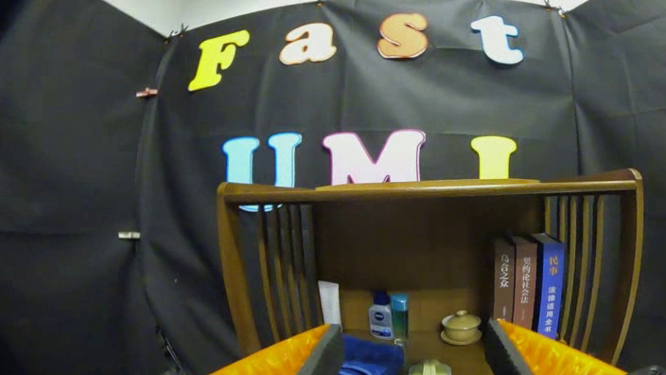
### Estimate depth: the spot at 573,330. (Unit: cm) Format: JSON
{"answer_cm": 36.0}

### Can you tell me whether the spot at 420,35 or the spot at 515,239 is closer to the camera? Format: JSON
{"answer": "spot at 515,239"}

### Looking at this photo, what's the depth of the spot at 619,268? (Unit: cm) Format: JSON
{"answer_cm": 26.1}

### Let me know the depth of the spot at 564,206. (Unit: cm) Format: JSON
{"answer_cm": 46.0}

### In this picture, how far from the camera is the spot at 394,55? (Unit: cm) Format: JSON
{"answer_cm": 107.4}

### In this picture, how far from the camera is the spot at 610,65? (Unit: cm) Format: JSON
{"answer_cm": 71.3}

### Can you measure the spot at 564,206 to the spot at 420,35? (Unit: cm) Format: JSON
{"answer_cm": 96.1}

